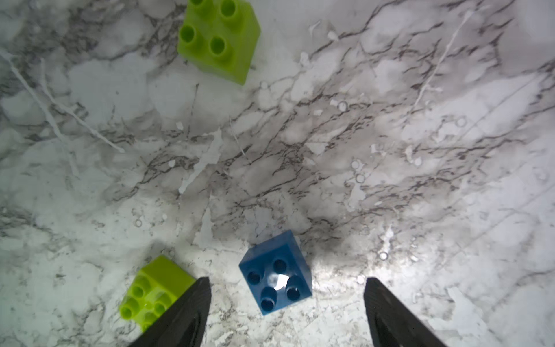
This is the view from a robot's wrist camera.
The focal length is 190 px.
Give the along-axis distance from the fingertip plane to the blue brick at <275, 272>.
0.6 centimeters
